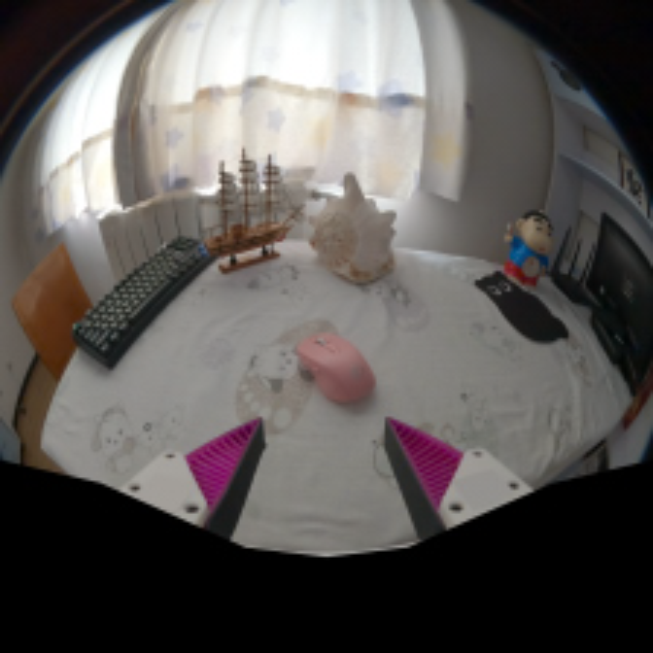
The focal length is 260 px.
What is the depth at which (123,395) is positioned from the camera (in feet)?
0.804

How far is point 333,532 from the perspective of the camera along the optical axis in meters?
0.174

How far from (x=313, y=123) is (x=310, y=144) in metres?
0.072

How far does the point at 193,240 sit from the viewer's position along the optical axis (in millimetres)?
507

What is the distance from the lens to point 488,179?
0.654 meters

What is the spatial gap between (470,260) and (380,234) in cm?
35.3

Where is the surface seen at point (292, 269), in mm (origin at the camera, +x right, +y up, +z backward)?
(-67, 111, -497)

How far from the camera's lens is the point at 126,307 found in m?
0.321

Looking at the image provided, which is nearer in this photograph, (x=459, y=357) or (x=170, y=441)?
(x=170, y=441)

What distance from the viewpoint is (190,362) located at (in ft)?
0.996

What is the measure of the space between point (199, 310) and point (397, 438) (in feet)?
1.210

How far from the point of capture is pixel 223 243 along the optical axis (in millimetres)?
428

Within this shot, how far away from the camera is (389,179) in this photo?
0.597 meters

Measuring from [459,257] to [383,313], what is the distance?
0.382m

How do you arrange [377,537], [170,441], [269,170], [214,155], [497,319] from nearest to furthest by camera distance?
[377,537], [170,441], [269,170], [497,319], [214,155]

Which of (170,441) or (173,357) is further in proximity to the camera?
(173,357)

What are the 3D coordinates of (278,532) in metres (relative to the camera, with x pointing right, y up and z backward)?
(-0.044, -0.188, -0.170)

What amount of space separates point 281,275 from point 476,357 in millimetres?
378

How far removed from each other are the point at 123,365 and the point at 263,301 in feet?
0.834

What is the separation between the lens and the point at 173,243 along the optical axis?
486mm

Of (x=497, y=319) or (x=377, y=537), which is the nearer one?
(x=377, y=537)

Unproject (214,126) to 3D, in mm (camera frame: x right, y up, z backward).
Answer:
(-331, 584, -513)

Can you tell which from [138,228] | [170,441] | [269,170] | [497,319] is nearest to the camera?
[170,441]
